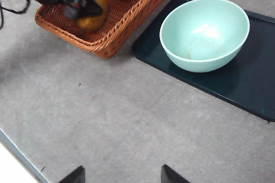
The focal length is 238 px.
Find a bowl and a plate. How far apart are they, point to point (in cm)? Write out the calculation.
Bowl: pixel (205, 34), depth ~ 39.5 cm
Plate: pixel (260, 85), depth ~ 33.7 cm
Difference across the image ~ 10.8 cm
Depth difference = 39.5 - 33.7 = 5.8 cm
Straight-line distance = sqrt(difference across the image**2 + depth difference**2) = sqrt(10.8**2 + 5.8**2) = 12.3 cm
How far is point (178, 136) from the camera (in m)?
0.340
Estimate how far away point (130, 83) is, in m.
0.405
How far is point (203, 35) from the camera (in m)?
0.396
